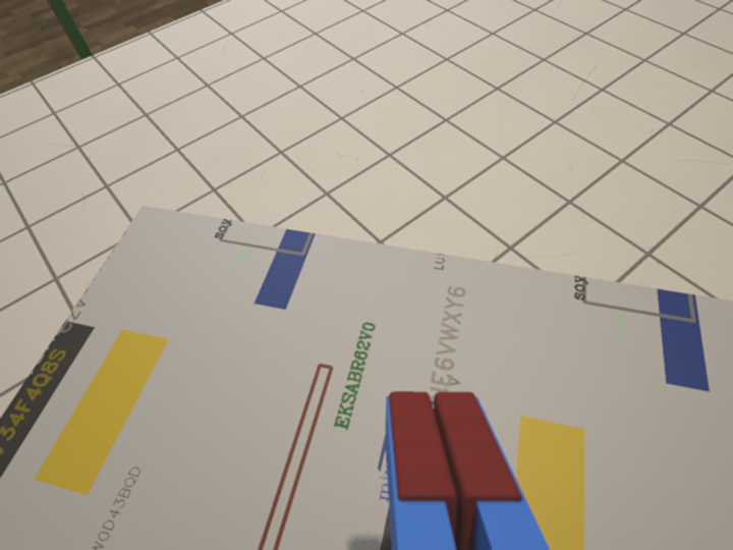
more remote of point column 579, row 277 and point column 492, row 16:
point column 492, row 16
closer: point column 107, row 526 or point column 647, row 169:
point column 107, row 526
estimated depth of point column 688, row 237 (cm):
23.0
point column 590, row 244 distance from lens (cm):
23.1
